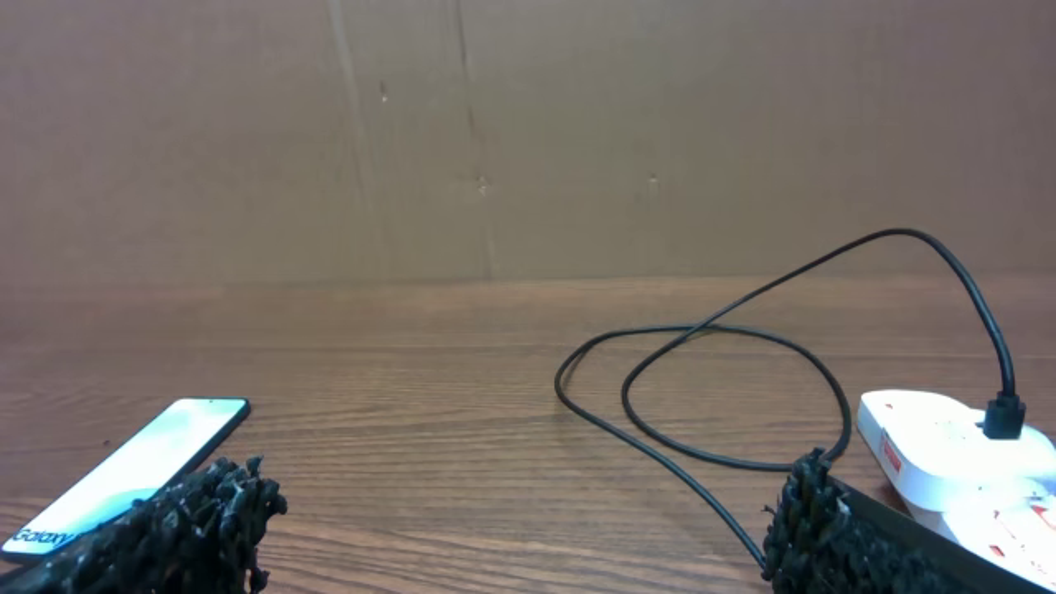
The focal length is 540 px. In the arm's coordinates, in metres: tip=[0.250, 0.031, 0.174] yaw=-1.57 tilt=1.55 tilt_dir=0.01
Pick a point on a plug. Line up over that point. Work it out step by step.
Plug: at (1007, 411)
Spot straight below the gripper: below the picture
Error right in the picture ≈ 0.222 m
Error up in the picture ≈ 0.138 m
Picture right, in the arm's axes = (cos(yaw), sin(yaw)) = (cos(-1.57), sin(-1.57)) = (0.001, -1.000)
Picture up, in the arm's axes = (-sin(yaw), cos(yaw)) = (1.000, 0.001)
Move = error right × picture right + error up × picture up = 0.222 × (0.001, -1.000) + 0.138 × (1.000, 0.001) = (0.138, -0.222) m
New position = tip + move = (0.250, 0.031) + (0.138, -0.222) = (0.388, -0.191) m
Length of the move = √(0.138² + (-0.222)²) = 0.261 m
Already lined up (within 0.02 m)? 0.261 ≥ 0.02, so no
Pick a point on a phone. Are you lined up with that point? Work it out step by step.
Phone: at (170, 446)
Spot straight below the gripper: below the picture
Error right in the picture ≈ -0.293 m
Error up in the picture ≈ 0.244 m
Picture right, in the arm's axes = (cos(yaw), sin(yaw)) = (cos(-1.57), sin(-1.57)) = (0.001, -1.000)
Picture up, in the arm's axes = (-sin(yaw), cos(yaw)) = (1.000, 0.001)
Move = error right × picture right + error up × picture up = -0.293 × (0.001, -1.000) + 0.244 × (1.000, 0.001) = (0.244, 0.293) m
New position = tip + move = (0.250, 0.031) + (0.244, 0.293) = (0.494, 0.324) m
Length of the move = √(0.244² + 0.293²) = 0.381 m
Lined up (within 0.02 m)? 0.381 ≥ 0.02, so no
